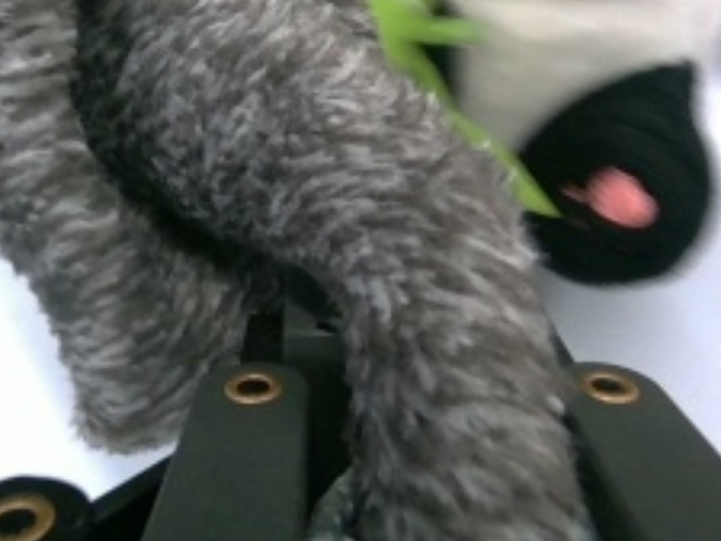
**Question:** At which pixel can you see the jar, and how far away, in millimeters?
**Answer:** Not found

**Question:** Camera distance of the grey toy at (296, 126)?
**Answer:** About 81 mm

